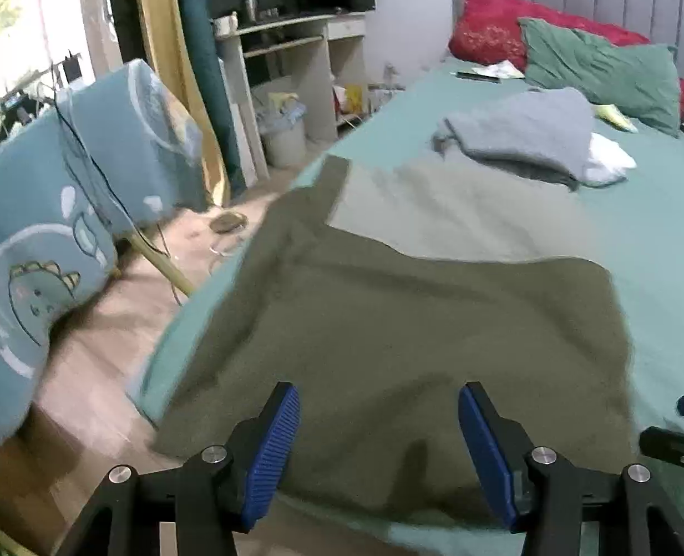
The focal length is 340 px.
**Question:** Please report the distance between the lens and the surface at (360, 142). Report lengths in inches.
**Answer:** Approximately 22.7in

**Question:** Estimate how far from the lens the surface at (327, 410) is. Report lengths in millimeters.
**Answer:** Approximately 165mm

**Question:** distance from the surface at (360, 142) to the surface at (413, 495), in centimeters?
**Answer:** Approximately 56.1cm

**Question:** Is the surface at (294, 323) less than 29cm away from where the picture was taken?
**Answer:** Yes

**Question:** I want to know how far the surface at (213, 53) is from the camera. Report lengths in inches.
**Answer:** Approximately 41.3in

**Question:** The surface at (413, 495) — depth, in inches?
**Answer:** Approximately 5.4in

